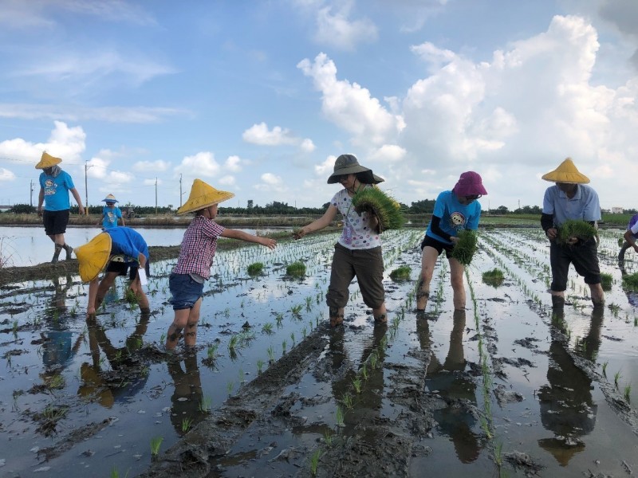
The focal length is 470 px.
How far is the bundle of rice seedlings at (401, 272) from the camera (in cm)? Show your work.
Opposite edges: (390, 273), (410, 273)
Real span: about 34.9 cm
Span in pixels = 410 - 390 = 20 px
Distance from the camera = focal length * real span / span in pixels = 470 * 34.9 / 20 = 820.1 cm
